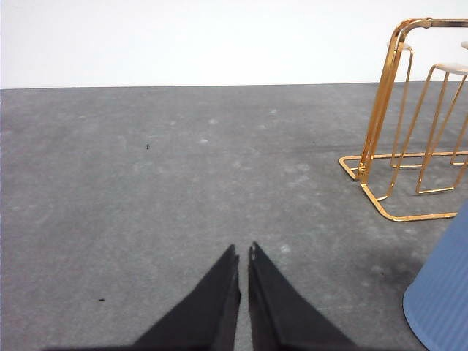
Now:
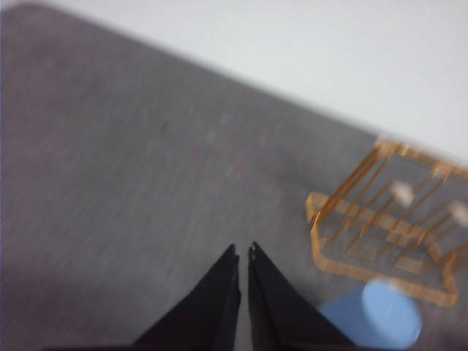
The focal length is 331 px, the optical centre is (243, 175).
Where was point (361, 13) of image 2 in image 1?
out of view
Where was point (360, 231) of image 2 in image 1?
[420, 168]
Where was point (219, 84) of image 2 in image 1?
[195, 96]
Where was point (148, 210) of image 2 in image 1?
[153, 231]
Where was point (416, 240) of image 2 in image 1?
out of view
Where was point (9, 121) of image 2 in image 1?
out of view
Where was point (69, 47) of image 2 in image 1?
[25, 115]
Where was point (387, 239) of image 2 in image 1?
[457, 163]
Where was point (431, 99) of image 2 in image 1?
hidden
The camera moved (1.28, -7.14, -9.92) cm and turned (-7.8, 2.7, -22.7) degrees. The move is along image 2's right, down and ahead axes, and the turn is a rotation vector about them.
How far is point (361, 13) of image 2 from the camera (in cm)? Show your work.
In image 1: out of view, so can't triangulate
Estimated depth ≈ 65.7 cm
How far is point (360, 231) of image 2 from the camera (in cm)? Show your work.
In image 1: (420, 168)
Lens distortion: small
Corrected for the turn = (420, 168) rotated by (7.8, -2.7, 22.7) degrees = (398, 189)
Shift in y = 189 - 231 = -42 px
Pixels from centre = 189 - 175 = 14 px
Depth = (focal length × move down - pixels from centre × move ahead) / shift = (331 × (-7.14) - 14 × (-9.92)) / (-42) = (-2363.34 - (-138.88)) / (-42) = -2224.46 / (-42) = 53.0 cm
